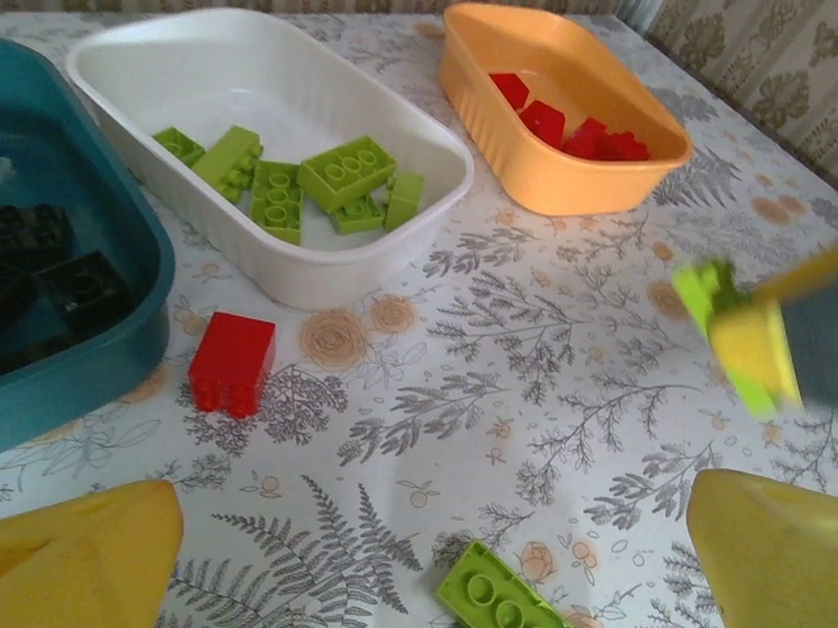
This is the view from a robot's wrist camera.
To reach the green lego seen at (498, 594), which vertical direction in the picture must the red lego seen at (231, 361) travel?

down

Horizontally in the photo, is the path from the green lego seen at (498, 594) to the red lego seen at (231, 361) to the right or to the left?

left

